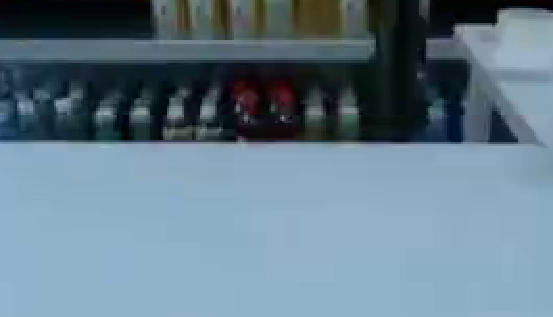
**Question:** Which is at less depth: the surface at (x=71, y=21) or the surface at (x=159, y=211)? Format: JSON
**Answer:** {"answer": "surface at (x=159, y=211)"}

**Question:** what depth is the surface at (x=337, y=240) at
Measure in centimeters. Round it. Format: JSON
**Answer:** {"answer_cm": 51}

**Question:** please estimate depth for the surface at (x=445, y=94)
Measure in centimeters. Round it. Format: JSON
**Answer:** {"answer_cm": 142}

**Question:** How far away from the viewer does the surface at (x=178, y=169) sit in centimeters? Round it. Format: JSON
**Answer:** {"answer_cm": 64}

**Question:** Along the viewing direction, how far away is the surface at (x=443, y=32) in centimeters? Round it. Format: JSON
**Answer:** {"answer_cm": 134}

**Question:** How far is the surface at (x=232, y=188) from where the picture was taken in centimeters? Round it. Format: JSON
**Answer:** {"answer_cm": 60}

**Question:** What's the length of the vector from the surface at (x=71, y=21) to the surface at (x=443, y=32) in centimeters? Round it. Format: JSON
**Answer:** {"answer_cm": 73}

